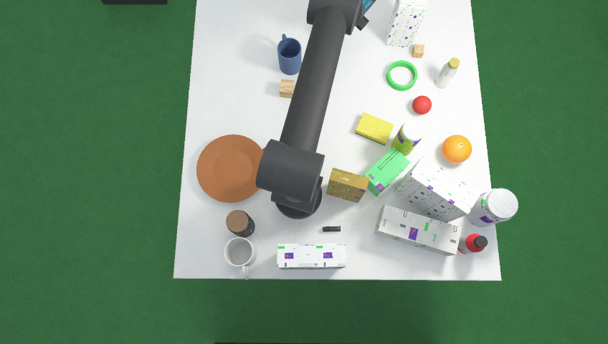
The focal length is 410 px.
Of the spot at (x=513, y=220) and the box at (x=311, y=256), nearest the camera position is the box at (x=311, y=256).
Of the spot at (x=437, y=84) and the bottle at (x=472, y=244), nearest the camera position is the bottle at (x=472, y=244).
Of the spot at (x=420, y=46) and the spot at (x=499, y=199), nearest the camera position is the spot at (x=499, y=199).
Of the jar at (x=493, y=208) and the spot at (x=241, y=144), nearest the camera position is the jar at (x=493, y=208).
